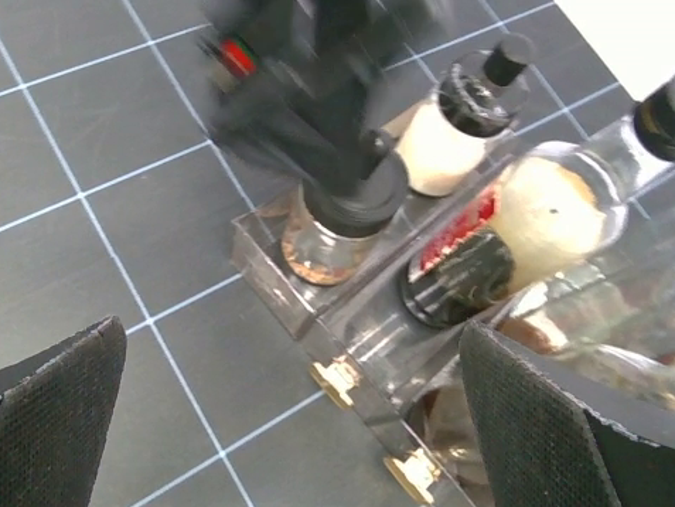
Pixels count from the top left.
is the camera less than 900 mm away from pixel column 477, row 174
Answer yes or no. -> Yes.
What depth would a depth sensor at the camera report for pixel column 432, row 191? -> 465 mm.
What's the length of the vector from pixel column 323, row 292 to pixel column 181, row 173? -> 144 mm.
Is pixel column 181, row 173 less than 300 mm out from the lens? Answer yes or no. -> No.
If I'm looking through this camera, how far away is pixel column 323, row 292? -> 422 mm.
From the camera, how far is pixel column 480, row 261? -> 334 mm.
